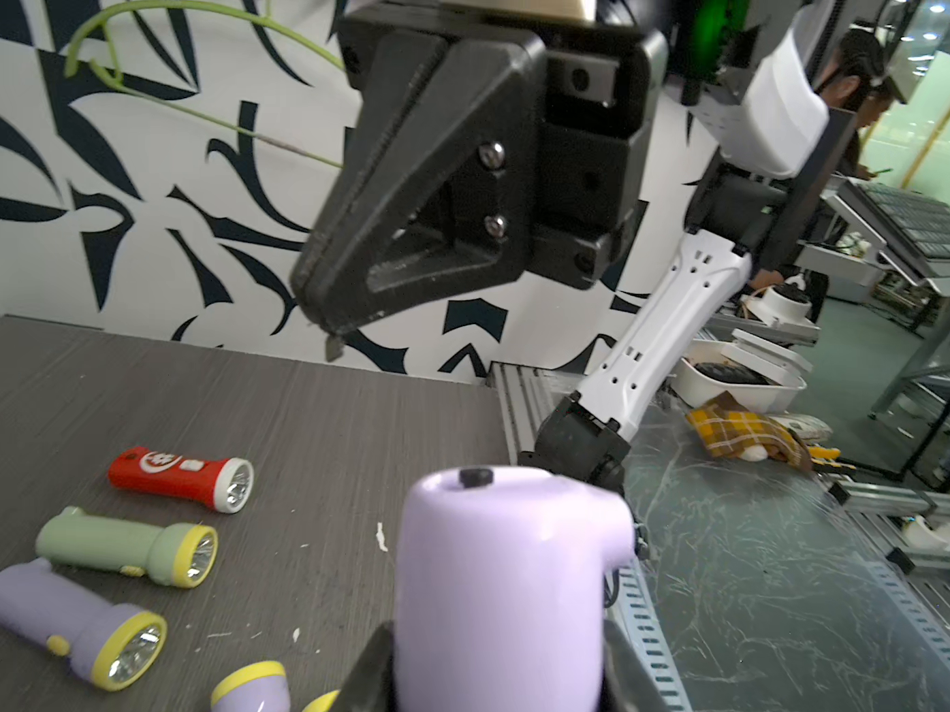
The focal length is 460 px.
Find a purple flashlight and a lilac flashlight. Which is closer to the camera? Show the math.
Purple flashlight: at (251, 697), depth ≈ 29.6 cm
Lilac flashlight: at (514, 538), depth ≈ 6.5 cm
Compare the depths: 6.5 < 29.6
Closer to the camera: lilac flashlight
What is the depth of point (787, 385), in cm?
79.2
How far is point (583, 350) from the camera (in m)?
0.798
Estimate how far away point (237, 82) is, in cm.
53.9
